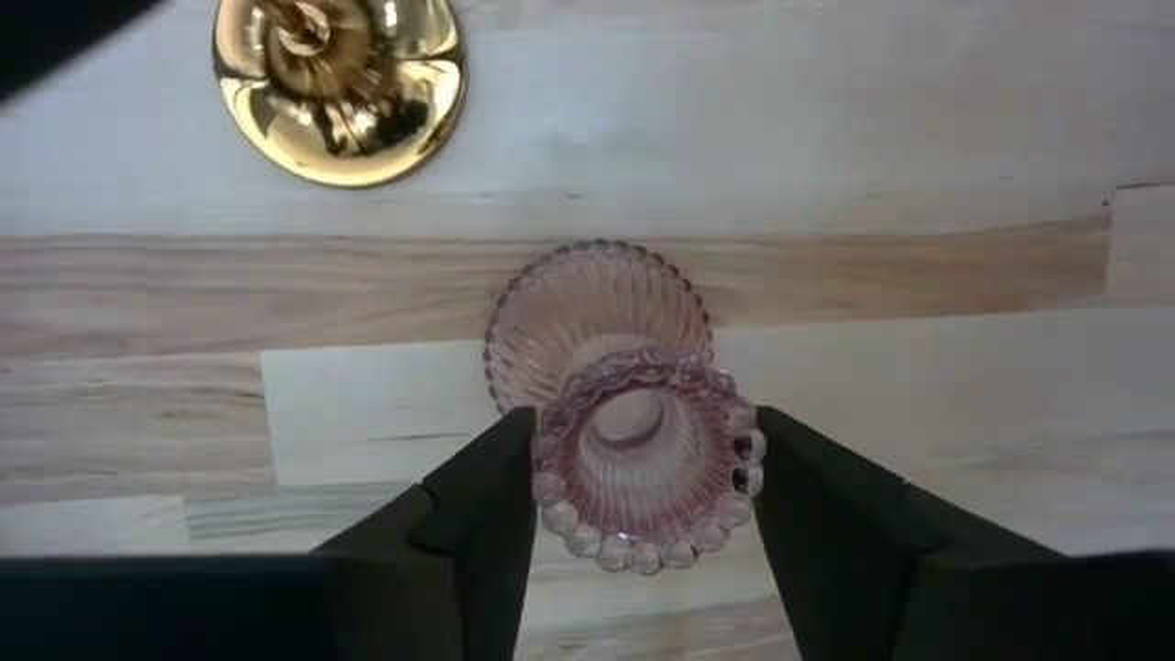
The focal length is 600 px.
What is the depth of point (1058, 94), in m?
0.181
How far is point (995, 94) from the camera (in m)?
0.179
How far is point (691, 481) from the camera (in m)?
0.091
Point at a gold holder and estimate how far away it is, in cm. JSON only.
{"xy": [340, 70], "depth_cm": 15.3}
